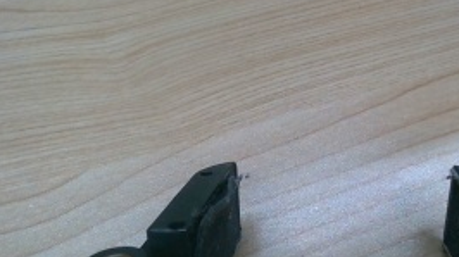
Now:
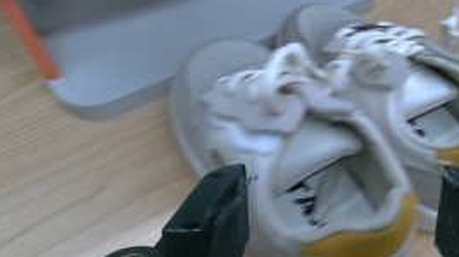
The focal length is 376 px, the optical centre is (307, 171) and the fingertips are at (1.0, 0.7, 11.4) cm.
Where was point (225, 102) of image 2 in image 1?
out of view
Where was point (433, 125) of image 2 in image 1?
out of view
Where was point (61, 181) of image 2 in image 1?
[446, 42]
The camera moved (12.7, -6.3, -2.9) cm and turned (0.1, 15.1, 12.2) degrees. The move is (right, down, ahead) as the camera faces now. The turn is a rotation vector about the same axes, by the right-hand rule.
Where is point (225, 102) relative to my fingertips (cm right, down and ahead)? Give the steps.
Match in image 1: out of view, so can't triangulate
Estimated depth ≈ 15.6 cm
Right of the camera = (x − centre x) × depth / focal length = (225 − 307) × 15.6 / 376 = -3.4 cm
Down from the camera = (y − centre y) × depth / focal length = (102 − 171) × 15.6 / 376 = -2.9 cm
Offset = (right, down, depth) − fingertips = (-3.4, -2.9, 15.6) − (1.0, 0.7, 11.4) = (-4.4, -3.6, 4.2) cm
If I closed now, would that point be between the fingertips? no
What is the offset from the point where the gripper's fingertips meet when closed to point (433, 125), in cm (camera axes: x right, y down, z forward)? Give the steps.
Match in image 1: out of view, so can't triangulate
Estimated depth ≈ 18.6 cm
Right of the camera = (x − centre x) × depth / focal length = (433 − 307) × 18.6 / 376 = 6.2 cm
Down from the camera = (y − centre y) × depth / focal length = (125 − 171) × 18.6 / 376 = -2.3 cm
Offset = (right, down, depth) − fingertips = (6.2, -2.3, 18.6) − (1.0, 0.7, 11.4) = (5.2, -3.0, 7.2) cm
If I closed now, would that point be between the fingertips? no
